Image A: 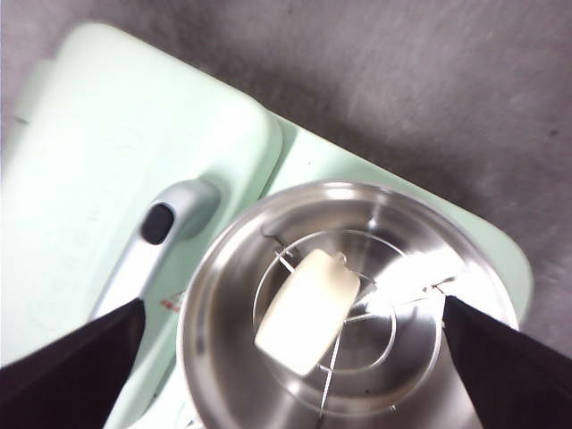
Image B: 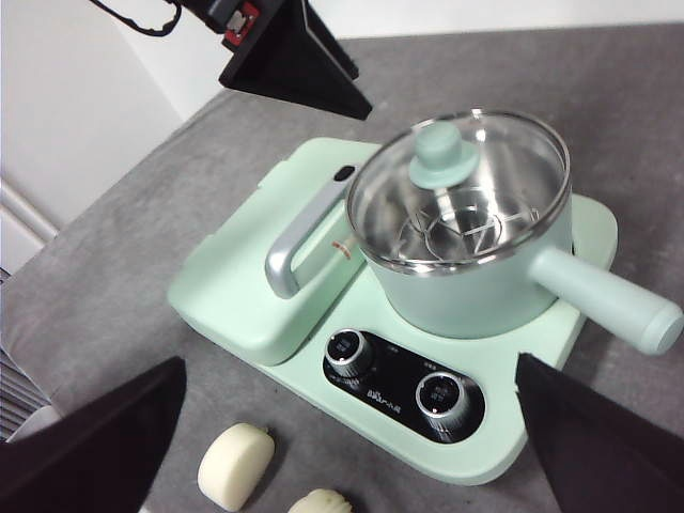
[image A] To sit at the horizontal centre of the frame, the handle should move right.
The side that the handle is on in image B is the right.
